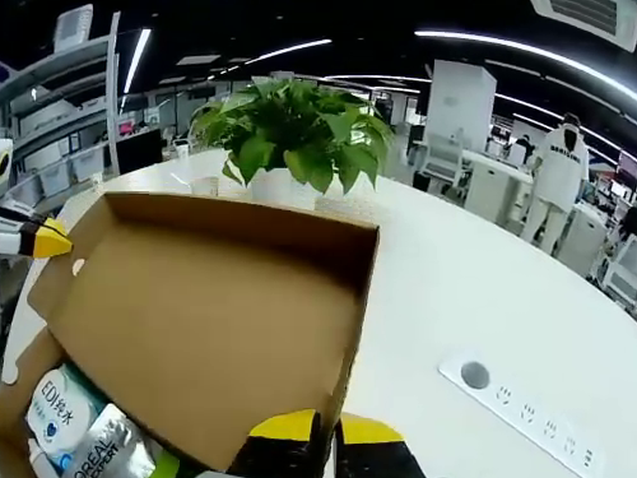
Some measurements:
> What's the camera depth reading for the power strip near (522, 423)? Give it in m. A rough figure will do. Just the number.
0.2
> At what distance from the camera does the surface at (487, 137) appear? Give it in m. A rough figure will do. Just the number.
4.3
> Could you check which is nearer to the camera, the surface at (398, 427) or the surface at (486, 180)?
surface at (398, 427)
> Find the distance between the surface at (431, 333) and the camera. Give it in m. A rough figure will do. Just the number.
0.3
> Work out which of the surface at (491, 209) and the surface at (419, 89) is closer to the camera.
surface at (491, 209)
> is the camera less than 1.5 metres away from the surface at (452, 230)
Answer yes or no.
Yes
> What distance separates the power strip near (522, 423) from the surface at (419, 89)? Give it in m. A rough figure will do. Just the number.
6.3
